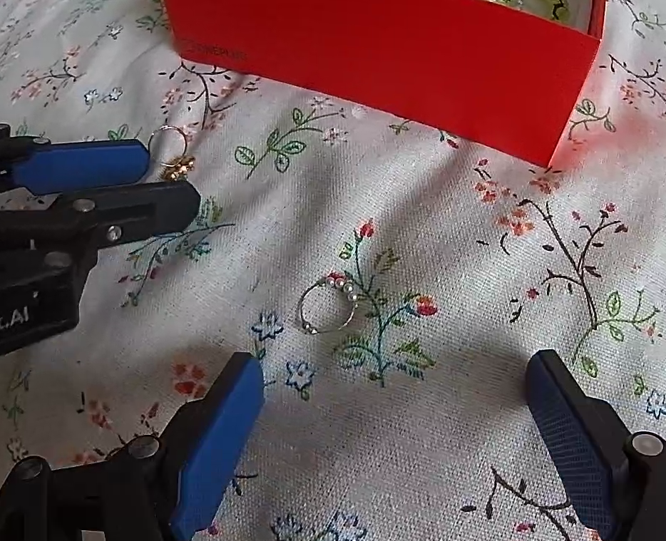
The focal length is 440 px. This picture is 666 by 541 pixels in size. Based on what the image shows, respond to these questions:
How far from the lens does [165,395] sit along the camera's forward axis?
4.75 inches

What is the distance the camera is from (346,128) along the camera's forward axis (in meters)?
0.16

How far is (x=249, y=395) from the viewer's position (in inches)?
4.26

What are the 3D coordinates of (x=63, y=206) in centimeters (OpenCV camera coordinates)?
(-7.5, -1.6, 10.4)

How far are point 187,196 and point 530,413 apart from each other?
0.13 m

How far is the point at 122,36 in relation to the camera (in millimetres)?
201

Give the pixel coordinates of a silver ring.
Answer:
[326,304]

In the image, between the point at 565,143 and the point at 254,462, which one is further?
the point at 565,143

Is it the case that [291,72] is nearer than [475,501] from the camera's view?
No

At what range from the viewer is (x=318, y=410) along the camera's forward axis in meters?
0.12

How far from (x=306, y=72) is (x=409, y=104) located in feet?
0.14

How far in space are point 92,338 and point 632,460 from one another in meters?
0.15

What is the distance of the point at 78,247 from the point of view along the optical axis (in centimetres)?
10.0

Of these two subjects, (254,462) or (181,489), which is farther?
(254,462)

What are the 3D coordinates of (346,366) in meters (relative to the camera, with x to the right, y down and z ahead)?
(0.004, 0.027, 0.121)

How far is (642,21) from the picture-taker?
177 millimetres

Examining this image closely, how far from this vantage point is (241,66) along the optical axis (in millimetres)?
176

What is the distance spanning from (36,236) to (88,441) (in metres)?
0.06
